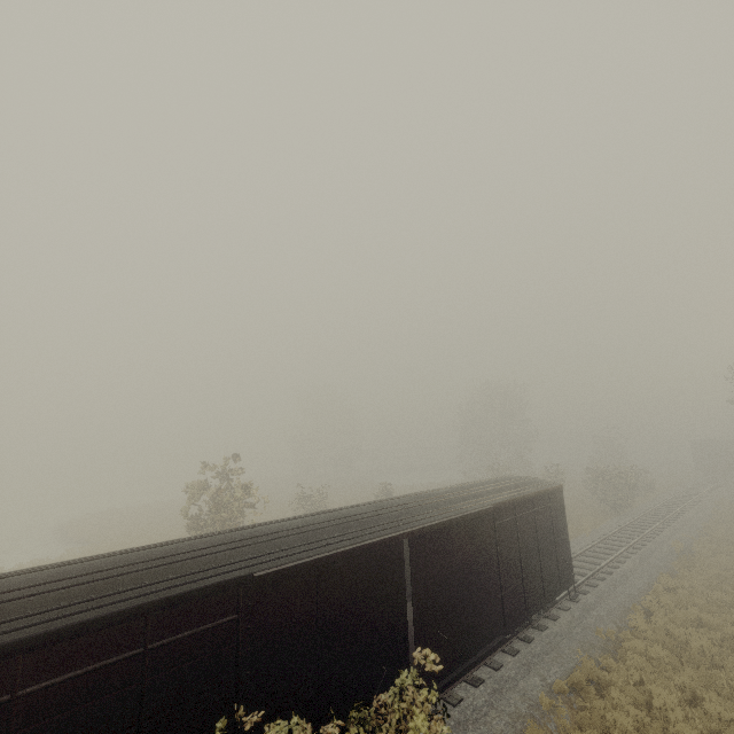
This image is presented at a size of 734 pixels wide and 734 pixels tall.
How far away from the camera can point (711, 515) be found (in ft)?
95.7

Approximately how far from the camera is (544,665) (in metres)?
11.3

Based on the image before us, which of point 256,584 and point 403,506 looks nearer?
point 256,584

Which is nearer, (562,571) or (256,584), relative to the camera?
(256,584)

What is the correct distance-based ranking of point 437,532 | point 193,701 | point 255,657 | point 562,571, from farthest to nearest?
point 562,571 > point 437,532 > point 255,657 > point 193,701

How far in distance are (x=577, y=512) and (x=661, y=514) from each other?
19.5 ft

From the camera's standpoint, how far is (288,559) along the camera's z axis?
6.79 metres

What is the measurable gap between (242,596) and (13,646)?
279 cm

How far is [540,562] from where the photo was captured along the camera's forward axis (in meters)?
12.6

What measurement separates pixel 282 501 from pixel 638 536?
35.0 metres

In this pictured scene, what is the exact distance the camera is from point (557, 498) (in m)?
14.4

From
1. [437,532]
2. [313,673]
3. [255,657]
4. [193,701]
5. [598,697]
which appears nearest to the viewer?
[193,701]

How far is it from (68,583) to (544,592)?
13290mm

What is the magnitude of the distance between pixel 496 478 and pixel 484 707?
7.57m

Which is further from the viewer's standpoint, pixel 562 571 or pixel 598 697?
pixel 562 571

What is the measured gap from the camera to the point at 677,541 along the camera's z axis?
2183cm

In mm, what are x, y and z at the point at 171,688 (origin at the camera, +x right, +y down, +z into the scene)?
(-2791, 4592, 5238)
